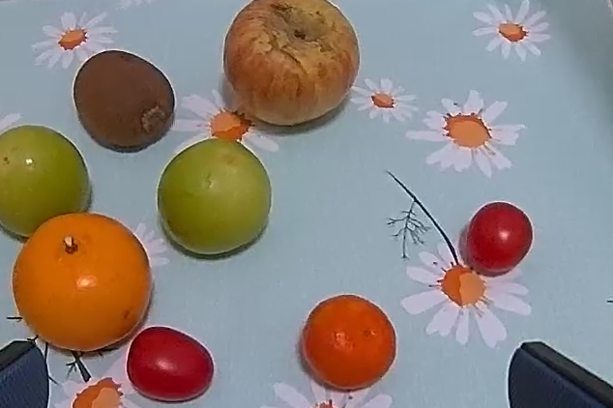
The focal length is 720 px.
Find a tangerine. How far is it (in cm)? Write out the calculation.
Location: (349, 341)
Opposite edges: (348, 295), (348, 393)
Apparent span = 393 - 295 = 98 px
Actual span ≈ 4.1 cm
Depth = focal length * actual span / apparent span = 720 * 4.1 / 98 = 30.1 cm
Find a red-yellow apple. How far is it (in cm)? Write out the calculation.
Location: (291, 56)
Opposite edges: (223, 58), (360, 58)
Apparent span = 360 - 223 = 137 px
Actual span ≈ 7.1 cm
Depth = focal length * actual span / apparent span = 720 * 7.1 / 137 = 37.3 cm
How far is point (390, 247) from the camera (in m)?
0.349
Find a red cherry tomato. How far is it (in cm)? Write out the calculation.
Location: (170, 362)
Opposite edges: (127, 352), (212, 380)
Apparent span = sqrt((212 - 127)^2 + (380 - 352)^2) = 89 px
Actual span ≈ 3.7 cm
Depth = focal length * actual span / apparent span = 720 * 3.7 / 89 = 29.9 cm
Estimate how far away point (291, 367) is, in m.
0.308
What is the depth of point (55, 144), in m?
0.329
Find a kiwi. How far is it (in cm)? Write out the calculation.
Location: (123, 100)
Opposite edges: (76, 112), (172, 88)
Apparent span = sqrt((172 - 76)^2 + (112 - 88)^2) = 99 px
Actual span ≈ 5.4 cm
Depth = focal length * actual span / apparent span = 720 * 5.4 / 99 = 39.3 cm
